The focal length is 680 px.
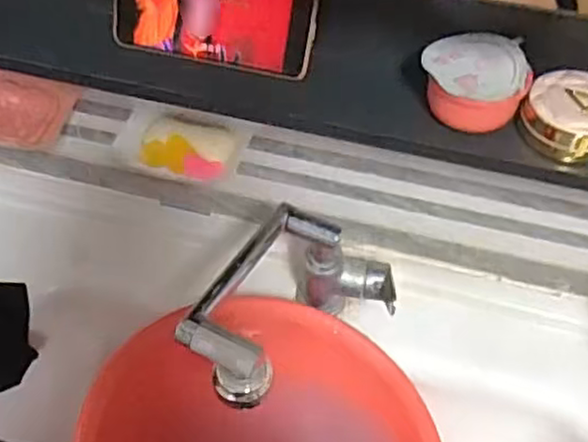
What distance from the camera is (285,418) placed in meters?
0.732

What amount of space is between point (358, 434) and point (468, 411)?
0.460 ft

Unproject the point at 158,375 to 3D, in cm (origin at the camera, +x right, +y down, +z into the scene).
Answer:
(-13.8, 15.8, 68.0)

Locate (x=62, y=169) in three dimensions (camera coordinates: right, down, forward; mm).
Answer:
(-296, -63, 881)

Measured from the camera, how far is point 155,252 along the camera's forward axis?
0.833 m

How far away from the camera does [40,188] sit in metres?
0.873

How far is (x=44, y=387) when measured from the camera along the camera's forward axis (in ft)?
2.358

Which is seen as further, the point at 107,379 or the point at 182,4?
the point at 107,379

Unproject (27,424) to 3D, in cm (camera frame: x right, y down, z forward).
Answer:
(-28.1, 21.5, 69.6)

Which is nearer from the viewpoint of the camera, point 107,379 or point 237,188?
point 107,379

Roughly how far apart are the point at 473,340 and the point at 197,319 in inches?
14.97

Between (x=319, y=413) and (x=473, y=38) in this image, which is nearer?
(x=473, y=38)

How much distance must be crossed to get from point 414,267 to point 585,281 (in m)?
0.183

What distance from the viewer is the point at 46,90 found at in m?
0.766

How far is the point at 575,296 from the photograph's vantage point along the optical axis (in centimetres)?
74.9

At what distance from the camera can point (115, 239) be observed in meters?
0.830

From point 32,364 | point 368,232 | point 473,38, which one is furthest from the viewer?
point 368,232

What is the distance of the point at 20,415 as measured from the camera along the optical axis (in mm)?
699

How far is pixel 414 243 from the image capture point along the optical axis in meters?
0.793

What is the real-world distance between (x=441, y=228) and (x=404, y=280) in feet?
0.269

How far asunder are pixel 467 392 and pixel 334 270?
226 mm

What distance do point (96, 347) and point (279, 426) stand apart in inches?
8.77

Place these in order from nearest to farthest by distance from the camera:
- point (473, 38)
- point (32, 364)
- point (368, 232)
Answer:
1. point (473, 38)
2. point (32, 364)
3. point (368, 232)
